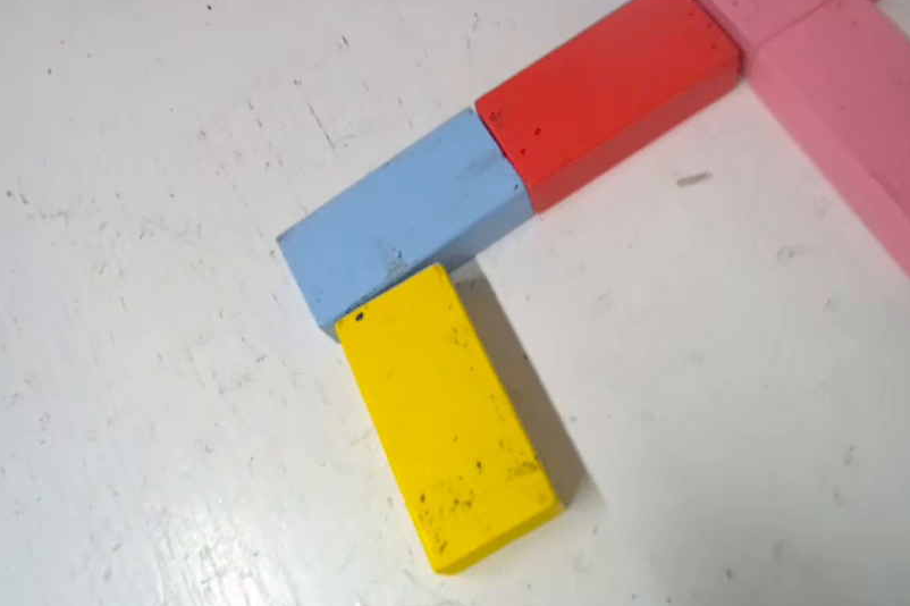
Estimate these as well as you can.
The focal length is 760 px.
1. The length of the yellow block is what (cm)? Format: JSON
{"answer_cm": 6.1}
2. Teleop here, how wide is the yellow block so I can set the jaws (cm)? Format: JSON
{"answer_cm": 3.0}
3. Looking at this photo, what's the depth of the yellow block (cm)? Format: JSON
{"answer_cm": 16.9}
